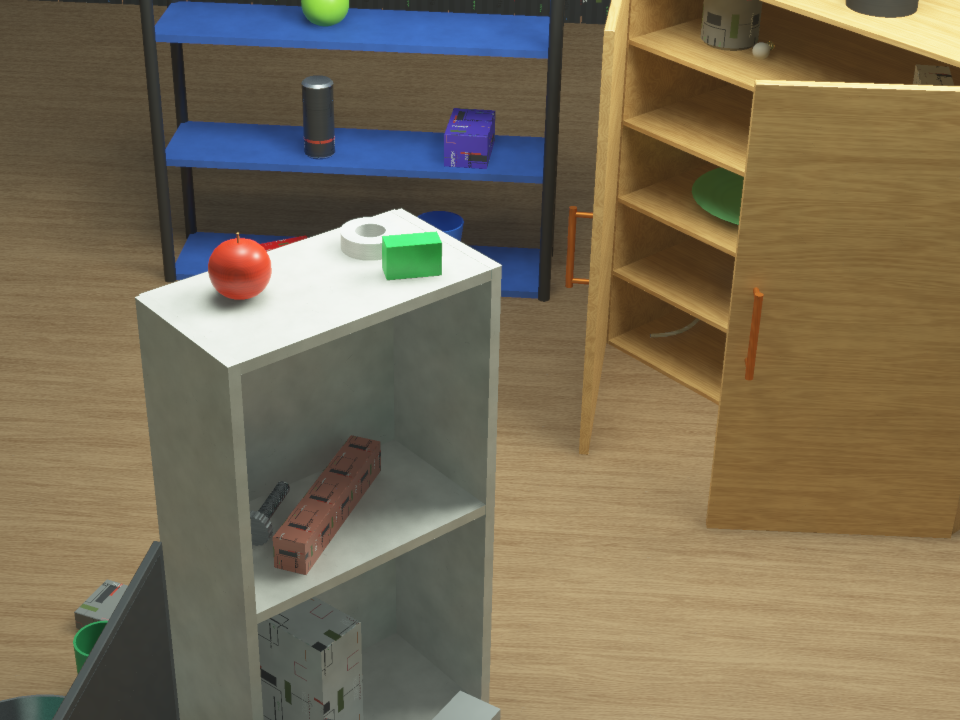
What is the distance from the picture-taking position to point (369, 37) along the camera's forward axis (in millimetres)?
2664

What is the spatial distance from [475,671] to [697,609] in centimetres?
35.2

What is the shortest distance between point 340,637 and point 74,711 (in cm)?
51.5

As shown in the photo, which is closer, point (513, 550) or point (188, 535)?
point (188, 535)

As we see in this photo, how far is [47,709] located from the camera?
6.262 feet

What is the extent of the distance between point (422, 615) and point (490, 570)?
17.7 cm

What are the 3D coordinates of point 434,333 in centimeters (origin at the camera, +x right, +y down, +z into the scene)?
(-5.0, -2.9, 177.6)

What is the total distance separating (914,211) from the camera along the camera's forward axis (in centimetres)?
202.3

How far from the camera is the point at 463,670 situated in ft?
6.44

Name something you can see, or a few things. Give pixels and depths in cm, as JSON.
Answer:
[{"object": "block", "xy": [412, 255], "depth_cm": 162.2}]

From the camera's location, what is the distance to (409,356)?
1.83 meters

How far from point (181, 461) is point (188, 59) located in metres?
2.37

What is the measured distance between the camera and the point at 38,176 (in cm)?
325.4

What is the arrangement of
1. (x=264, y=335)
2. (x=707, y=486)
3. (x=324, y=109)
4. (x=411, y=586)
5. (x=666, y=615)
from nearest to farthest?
(x=264, y=335) → (x=411, y=586) → (x=666, y=615) → (x=707, y=486) → (x=324, y=109)

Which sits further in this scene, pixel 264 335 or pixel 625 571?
pixel 625 571

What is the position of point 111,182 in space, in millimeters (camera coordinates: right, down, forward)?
(-731, -352, 3236)

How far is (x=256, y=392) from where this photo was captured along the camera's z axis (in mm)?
1744

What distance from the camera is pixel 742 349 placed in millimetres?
2135
